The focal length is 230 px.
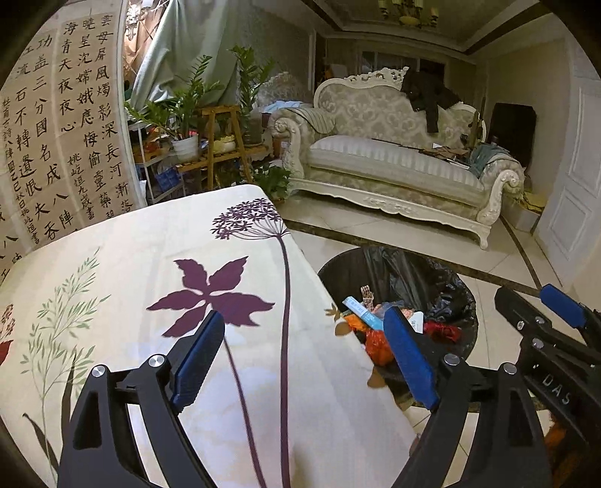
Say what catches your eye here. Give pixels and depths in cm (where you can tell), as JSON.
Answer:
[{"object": "cream floral cloth", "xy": [150, 262], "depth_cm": 26.1}, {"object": "calligraphy screen", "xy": [56, 131]}, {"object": "bin", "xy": [397, 258], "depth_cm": 41.4}]

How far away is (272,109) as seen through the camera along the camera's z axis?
91.84 inches

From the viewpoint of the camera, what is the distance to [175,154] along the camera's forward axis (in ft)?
3.39

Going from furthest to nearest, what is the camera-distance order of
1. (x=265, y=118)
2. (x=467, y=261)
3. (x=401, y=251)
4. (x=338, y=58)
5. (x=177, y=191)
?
(x=338, y=58), (x=265, y=118), (x=177, y=191), (x=467, y=261), (x=401, y=251)

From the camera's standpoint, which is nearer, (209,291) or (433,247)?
(209,291)

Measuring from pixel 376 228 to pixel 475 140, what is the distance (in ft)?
3.89

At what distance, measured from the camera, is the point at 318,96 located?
1.84 meters

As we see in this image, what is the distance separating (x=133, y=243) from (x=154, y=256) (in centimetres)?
7.1

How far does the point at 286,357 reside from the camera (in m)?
0.17

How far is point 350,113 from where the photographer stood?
1.75 meters

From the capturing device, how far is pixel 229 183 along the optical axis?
135.6 centimetres

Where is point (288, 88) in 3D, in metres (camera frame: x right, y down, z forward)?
(-0.232, -2.604, 2.970)

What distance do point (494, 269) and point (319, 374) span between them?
163.7 cm

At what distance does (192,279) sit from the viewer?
24.2 centimetres

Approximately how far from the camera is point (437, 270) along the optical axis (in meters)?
0.38

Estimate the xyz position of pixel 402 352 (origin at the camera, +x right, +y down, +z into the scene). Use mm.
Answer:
(44, 44, 89)

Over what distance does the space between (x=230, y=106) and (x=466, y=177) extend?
4.878 feet

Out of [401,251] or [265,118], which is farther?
[265,118]
